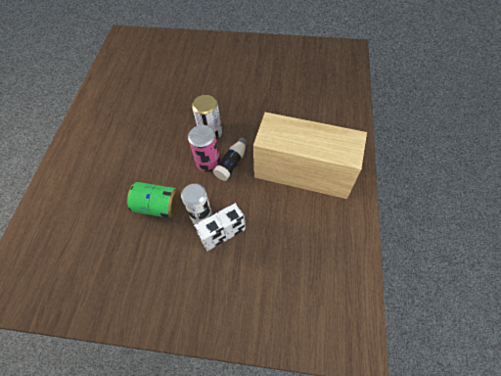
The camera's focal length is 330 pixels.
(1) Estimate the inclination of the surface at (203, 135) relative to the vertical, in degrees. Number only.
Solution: 90
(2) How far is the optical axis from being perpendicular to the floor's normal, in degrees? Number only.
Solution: 61
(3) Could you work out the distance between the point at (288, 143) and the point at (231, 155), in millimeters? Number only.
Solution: 175
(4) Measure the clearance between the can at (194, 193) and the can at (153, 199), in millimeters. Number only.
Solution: 38
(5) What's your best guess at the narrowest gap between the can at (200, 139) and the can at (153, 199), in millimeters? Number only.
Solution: 90
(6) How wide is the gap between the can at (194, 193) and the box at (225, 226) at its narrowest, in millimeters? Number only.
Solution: 13
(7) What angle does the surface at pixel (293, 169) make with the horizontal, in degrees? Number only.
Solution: 90
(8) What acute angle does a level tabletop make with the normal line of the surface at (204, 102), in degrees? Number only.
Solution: 90
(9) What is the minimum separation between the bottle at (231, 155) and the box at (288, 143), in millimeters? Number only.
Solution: 41
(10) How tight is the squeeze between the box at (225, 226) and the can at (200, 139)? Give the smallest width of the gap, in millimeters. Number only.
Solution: 148
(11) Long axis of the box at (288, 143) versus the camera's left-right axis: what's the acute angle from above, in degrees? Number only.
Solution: 16
